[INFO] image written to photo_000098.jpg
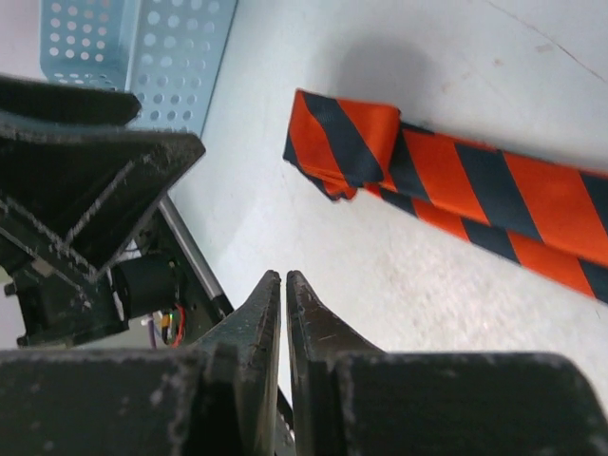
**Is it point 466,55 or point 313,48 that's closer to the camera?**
point 466,55

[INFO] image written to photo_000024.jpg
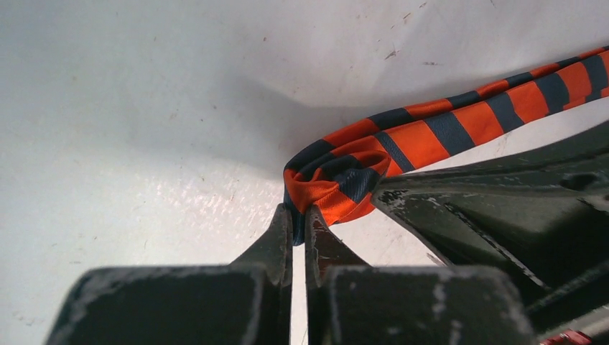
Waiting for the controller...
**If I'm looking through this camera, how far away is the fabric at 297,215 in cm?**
12.4cm

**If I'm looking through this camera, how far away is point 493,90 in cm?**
21.5cm

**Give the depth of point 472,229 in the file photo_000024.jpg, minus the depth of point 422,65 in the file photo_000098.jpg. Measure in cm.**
-9.0cm

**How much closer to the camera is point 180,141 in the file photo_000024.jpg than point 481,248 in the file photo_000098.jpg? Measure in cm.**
7.4cm

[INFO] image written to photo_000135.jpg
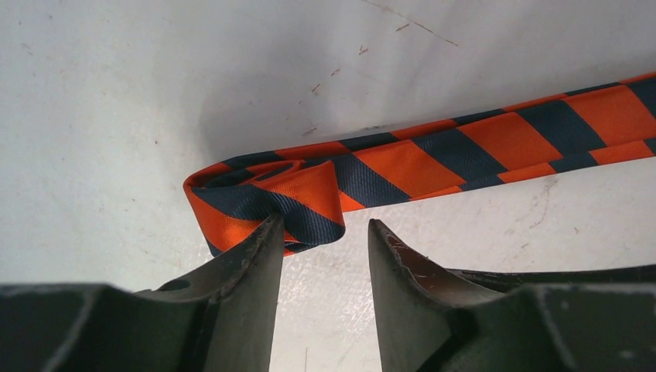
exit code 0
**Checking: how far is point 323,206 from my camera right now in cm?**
14.4cm

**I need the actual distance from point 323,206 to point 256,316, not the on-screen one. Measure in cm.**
6.0cm

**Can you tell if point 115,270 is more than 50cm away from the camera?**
no

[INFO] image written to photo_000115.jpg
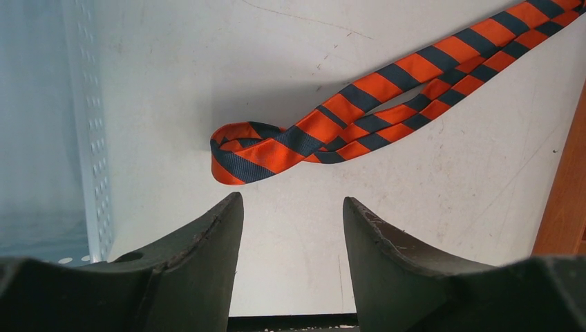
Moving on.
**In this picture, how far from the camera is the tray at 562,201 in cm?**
43.2cm

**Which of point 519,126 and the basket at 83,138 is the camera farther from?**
point 519,126

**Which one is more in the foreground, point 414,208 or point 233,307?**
point 233,307

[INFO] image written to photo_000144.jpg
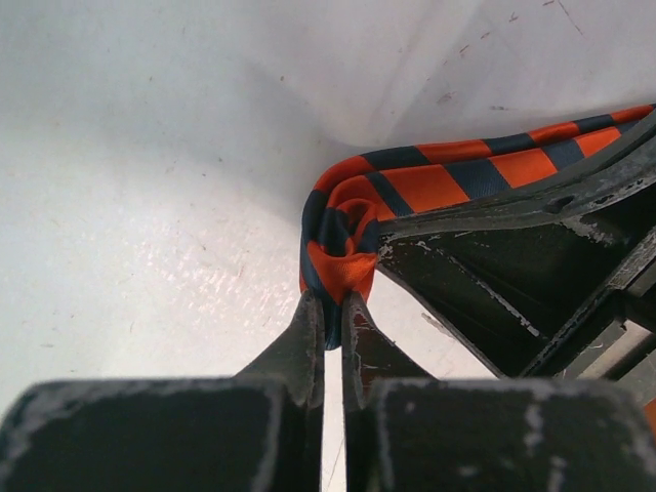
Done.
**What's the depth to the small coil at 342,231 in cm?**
15.4cm

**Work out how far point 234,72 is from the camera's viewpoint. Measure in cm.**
15.4cm

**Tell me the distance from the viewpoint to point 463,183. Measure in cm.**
19.7cm

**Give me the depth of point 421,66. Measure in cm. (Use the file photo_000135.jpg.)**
15.5cm

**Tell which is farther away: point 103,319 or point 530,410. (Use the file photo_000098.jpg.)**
point 103,319

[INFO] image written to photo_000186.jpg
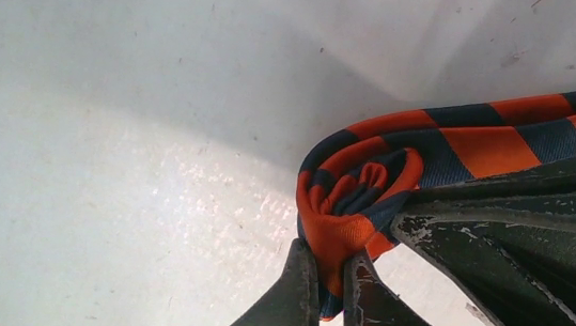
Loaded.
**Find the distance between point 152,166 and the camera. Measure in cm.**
16.2cm

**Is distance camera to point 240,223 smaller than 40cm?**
yes

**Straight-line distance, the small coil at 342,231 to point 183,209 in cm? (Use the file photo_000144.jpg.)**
6.2cm

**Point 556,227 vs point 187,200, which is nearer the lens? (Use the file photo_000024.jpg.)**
point 556,227

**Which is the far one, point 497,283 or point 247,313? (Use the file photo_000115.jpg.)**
point 247,313

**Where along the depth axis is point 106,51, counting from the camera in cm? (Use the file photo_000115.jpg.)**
23.1cm

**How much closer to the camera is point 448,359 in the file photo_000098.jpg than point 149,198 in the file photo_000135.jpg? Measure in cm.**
13.9cm

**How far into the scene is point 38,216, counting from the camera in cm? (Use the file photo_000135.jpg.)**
17.1cm

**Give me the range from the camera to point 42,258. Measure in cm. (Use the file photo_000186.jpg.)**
17.0cm

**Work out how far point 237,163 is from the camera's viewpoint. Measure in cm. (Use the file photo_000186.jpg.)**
16.7cm

